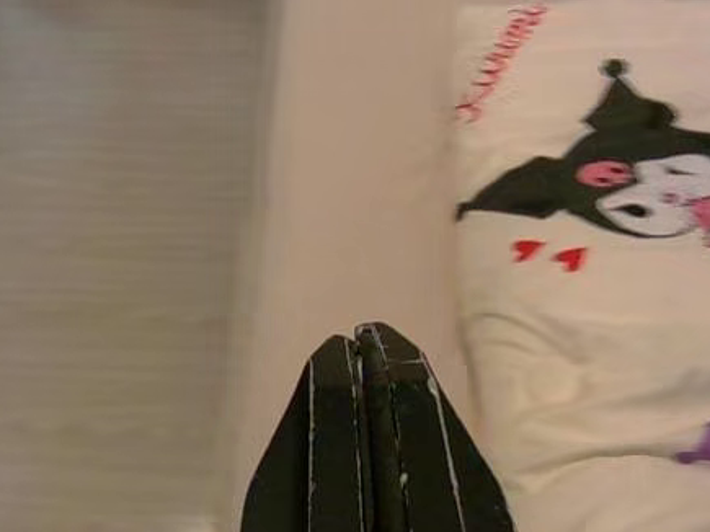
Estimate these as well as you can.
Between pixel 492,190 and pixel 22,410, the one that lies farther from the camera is pixel 22,410.
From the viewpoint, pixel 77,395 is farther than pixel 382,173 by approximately 0.27 metres.
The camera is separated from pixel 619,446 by 0.37 metres.
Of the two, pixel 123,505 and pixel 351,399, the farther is pixel 123,505.
